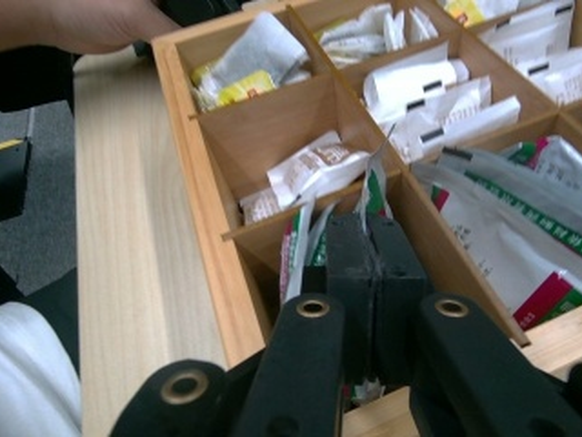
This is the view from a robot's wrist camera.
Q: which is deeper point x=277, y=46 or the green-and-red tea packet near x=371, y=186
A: Point x=277, y=46 is the more distant one.
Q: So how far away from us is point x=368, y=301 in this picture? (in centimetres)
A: The camera is 8 cm from point x=368, y=301.
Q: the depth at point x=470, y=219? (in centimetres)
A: Point x=470, y=219 sits about 14 cm away.
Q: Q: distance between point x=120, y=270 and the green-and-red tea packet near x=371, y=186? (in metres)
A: Approximately 0.16 m.
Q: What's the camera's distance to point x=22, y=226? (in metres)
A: Depth: 1.13 m.
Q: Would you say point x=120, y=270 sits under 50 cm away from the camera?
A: yes
